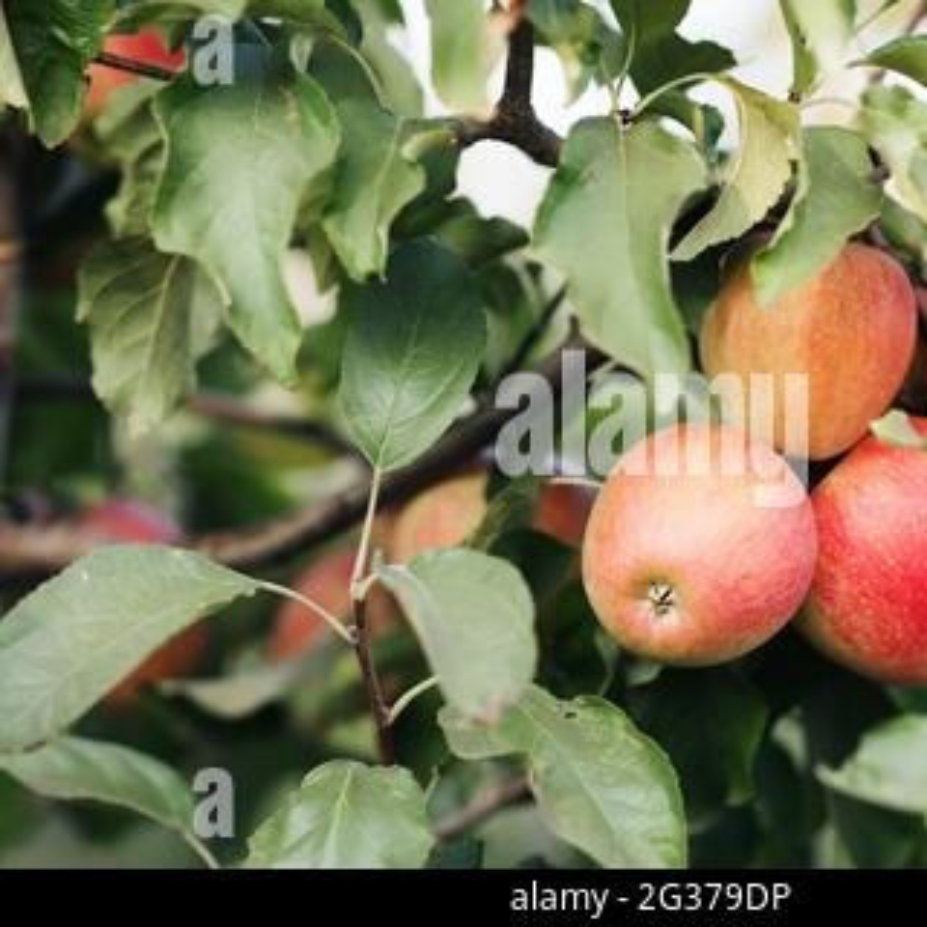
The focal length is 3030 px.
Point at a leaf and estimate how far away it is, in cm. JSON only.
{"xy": [244, 192], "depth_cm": 87.2}
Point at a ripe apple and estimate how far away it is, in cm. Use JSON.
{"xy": [911, 566], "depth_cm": 93.3}
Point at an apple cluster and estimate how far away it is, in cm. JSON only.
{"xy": [873, 505], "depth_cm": 93.5}
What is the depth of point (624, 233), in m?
0.864
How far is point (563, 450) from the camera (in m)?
1.022
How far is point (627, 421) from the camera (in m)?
1.002
